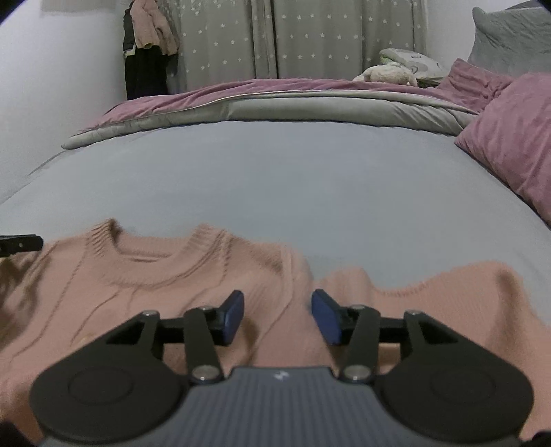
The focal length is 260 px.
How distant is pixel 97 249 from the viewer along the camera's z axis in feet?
0.645

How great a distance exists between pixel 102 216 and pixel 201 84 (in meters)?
2.149

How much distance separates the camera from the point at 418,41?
1437mm

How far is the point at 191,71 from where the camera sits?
1.872m

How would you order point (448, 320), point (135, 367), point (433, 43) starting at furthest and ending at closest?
point (433, 43) > point (448, 320) > point (135, 367)

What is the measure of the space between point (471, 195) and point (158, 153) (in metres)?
0.626

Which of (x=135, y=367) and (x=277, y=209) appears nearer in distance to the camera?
(x=135, y=367)

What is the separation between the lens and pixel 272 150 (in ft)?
1.529

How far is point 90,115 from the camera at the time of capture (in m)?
1.526

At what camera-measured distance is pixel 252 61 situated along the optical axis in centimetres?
176.3

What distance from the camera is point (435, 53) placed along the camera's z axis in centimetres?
133.6

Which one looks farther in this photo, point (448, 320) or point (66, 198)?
point (66, 198)

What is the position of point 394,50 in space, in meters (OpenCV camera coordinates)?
(0.816, -1.344, 1.344)

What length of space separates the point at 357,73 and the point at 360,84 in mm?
1387

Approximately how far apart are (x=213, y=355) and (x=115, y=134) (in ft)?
3.553

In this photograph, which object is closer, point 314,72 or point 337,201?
point 337,201

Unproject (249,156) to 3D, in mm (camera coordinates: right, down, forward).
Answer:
(-55, -143, 442)

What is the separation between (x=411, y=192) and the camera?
0.326 metres

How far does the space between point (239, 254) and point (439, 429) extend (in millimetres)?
179

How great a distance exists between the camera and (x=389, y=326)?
8.4 centimetres

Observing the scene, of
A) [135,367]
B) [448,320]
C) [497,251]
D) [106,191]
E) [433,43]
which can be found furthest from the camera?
[433,43]

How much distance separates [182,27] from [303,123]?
2.113m

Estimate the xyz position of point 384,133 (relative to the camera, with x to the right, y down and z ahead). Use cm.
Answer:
(25.4, -25.3, 55.6)
